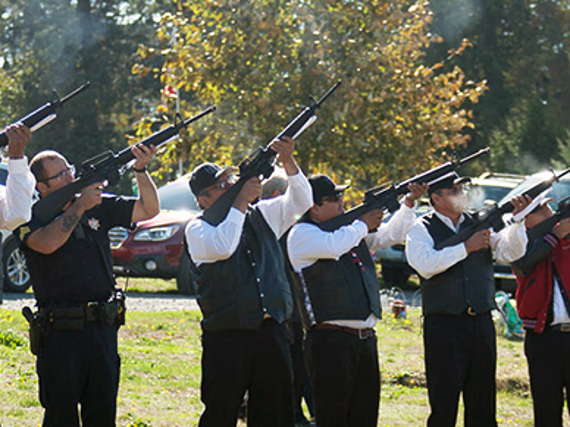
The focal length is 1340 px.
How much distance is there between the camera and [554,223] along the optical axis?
9.59 m

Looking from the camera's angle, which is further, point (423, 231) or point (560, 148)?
point (560, 148)

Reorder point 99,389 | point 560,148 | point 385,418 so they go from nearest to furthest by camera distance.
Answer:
point 99,389 → point 385,418 → point 560,148

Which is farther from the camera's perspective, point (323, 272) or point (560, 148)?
point (560, 148)

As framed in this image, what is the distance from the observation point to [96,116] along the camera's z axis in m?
53.3

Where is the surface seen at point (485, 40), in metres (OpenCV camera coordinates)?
(7.72, -6.68, 52.43)

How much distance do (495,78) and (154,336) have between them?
37.4 metres

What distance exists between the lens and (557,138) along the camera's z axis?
45.9 metres

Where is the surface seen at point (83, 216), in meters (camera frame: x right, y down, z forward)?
(-1.18, 0.02, 7.78)

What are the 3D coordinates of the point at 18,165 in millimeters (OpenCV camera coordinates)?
(-1442, -264, 7180)

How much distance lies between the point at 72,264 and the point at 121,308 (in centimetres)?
40

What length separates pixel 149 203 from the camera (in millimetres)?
8163

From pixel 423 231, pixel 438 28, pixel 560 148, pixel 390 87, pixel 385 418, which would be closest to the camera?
pixel 423 231

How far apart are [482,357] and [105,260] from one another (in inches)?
112

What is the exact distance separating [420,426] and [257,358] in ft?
13.7

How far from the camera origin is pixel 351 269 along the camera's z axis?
888cm

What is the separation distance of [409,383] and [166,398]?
10.3 ft

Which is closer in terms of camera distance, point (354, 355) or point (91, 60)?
point (354, 355)

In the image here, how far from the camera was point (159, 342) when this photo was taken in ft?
50.5

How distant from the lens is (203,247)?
8.01 meters

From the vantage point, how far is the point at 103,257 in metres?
7.90

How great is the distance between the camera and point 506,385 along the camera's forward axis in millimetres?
14180

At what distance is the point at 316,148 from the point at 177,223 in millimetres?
2818
